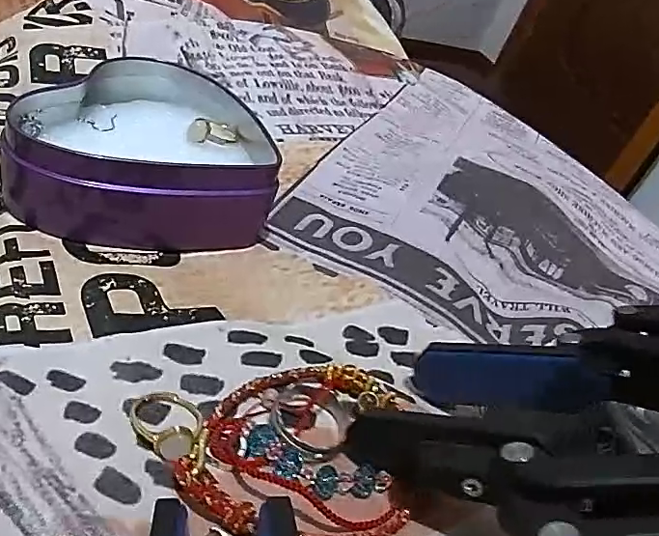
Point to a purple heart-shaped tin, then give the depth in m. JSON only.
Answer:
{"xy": [137, 201], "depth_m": 0.186}

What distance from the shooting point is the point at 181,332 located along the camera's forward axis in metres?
0.168

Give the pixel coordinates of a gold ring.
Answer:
[161, 415]

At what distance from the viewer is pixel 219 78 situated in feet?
0.994

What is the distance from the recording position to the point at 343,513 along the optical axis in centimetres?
13.0

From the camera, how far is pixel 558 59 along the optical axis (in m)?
1.961

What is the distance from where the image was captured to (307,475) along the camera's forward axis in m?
0.137

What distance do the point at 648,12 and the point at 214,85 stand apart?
193.3 cm

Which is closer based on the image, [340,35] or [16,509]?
[16,509]

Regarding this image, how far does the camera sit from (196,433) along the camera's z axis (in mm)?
142

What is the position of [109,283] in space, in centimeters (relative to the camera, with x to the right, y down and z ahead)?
(-6.8, 0.4, 17.5)

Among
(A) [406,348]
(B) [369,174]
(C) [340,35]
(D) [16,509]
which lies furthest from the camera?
(C) [340,35]

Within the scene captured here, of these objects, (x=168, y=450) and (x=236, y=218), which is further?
(x=236, y=218)

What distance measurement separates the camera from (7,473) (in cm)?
11.2

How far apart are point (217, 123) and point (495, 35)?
7.382 ft

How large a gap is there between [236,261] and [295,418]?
0.252 feet

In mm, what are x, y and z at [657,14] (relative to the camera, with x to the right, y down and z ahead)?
(1087, -855, 1590)

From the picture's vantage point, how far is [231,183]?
0.649ft
